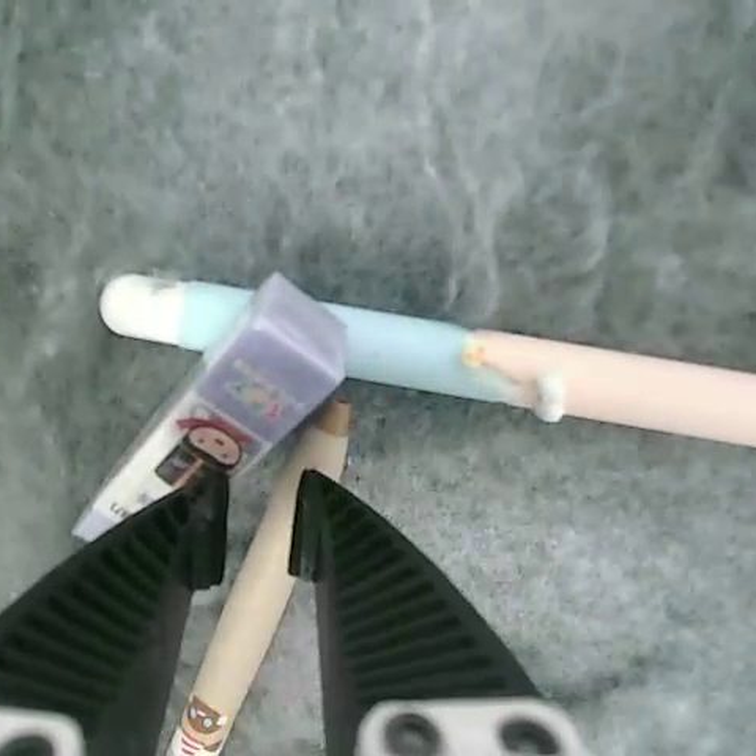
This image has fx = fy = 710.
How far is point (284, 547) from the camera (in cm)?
14.3
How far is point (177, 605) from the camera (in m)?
0.113
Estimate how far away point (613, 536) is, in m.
0.138
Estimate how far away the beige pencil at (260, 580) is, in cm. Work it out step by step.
True size ≈ 1.2 cm
Endpoints: (238, 571), (290, 593)
Size in pixels = √((290 − 238)² + (593 − 571)²) = 56 px
Distance from the camera = focal length × true size / size in pixels = 710 × 1.2 / 56 = 15.2 cm
